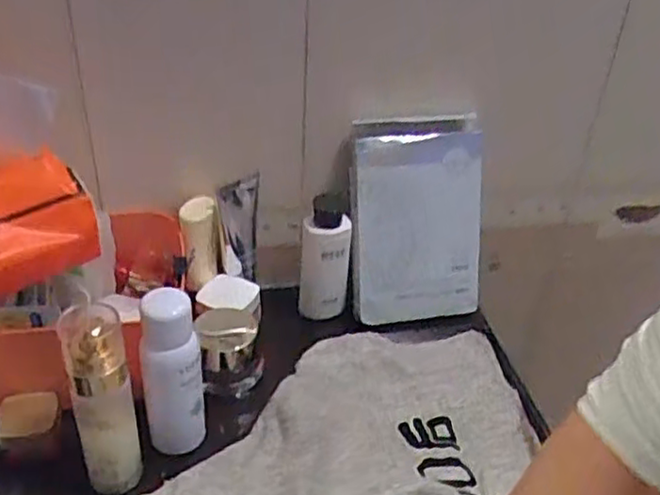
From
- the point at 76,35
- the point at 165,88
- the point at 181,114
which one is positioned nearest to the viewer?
the point at 76,35

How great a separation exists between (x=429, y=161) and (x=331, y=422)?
0.855 feet

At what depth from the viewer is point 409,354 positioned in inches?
25.33

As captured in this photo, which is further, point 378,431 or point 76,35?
point 378,431

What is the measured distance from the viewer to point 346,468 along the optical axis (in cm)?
51.7

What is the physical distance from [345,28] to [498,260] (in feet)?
1.205

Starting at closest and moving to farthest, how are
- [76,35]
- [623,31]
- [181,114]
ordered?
1. [76,35]
2. [181,114]
3. [623,31]

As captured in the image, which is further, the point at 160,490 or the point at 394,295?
the point at 394,295

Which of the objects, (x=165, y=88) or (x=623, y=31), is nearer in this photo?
(x=165, y=88)

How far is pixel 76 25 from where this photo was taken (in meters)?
0.382

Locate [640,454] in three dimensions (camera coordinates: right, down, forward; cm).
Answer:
(15.3, 10.1, 33.7)

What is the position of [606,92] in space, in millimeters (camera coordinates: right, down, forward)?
(276, -154, 684)

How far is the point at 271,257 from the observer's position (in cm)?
72.8

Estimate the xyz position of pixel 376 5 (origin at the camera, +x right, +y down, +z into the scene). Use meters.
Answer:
(0.035, -0.186, 0.527)

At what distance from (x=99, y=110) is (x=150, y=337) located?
0.173m

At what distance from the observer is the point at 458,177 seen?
0.659 meters

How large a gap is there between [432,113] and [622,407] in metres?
0.370

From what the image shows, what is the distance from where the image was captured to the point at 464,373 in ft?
2.083

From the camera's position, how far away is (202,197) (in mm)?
662

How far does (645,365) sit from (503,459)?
258 mm

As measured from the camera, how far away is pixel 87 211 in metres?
0.516

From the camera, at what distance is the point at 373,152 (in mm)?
635

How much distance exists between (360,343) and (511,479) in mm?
175
